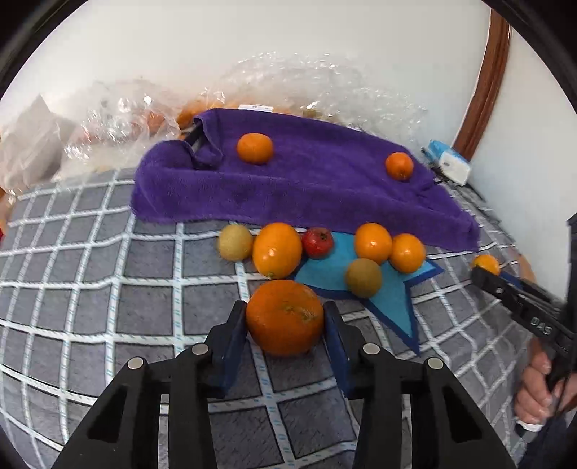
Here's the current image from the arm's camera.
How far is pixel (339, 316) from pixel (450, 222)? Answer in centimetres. 18.1 centimetres
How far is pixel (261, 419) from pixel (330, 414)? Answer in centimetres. 3.5 centimetres
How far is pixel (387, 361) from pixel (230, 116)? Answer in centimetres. 33.2 centimetres
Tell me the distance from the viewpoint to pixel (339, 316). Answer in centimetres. 9.9 centimetres
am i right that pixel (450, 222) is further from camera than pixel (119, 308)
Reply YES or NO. YES
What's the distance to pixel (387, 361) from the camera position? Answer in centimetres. 6.7 centimetres
